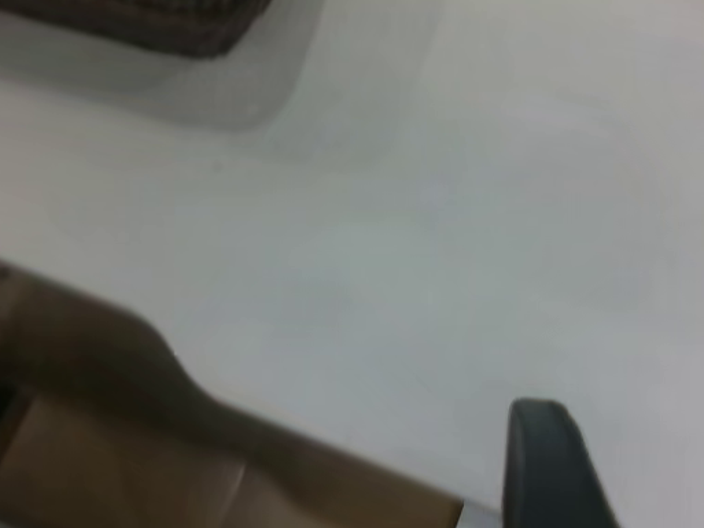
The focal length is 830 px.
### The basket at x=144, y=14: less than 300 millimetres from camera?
no

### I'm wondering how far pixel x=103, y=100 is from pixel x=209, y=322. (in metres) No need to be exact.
Best guess: 0.14 metres.

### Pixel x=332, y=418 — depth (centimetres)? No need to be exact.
41 centimetres from the camera.

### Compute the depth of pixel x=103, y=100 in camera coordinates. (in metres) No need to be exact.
Close to 0.45 metres.

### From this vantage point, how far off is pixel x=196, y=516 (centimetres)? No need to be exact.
Around 124 centimetres.

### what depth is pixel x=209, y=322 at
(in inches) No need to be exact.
17 inches or so.

